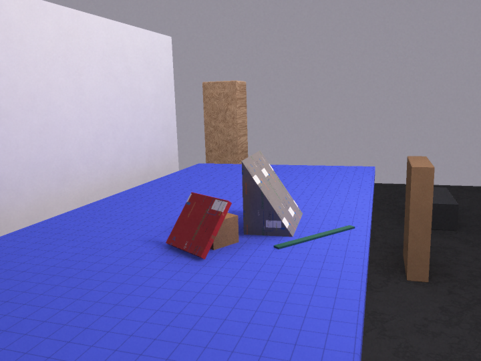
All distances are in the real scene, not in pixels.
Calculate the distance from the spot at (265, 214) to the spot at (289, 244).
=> 2.7 inches
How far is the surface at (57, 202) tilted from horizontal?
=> 90 deg
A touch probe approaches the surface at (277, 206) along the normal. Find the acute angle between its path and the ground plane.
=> 33 deg
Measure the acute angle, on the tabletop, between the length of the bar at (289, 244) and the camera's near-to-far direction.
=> 56 deg
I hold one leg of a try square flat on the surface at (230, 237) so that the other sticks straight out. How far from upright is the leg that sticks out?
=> 90 deg
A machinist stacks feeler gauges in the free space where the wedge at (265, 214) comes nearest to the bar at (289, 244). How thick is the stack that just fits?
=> 0.7 inches
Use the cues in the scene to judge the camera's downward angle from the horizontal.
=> 11 deg
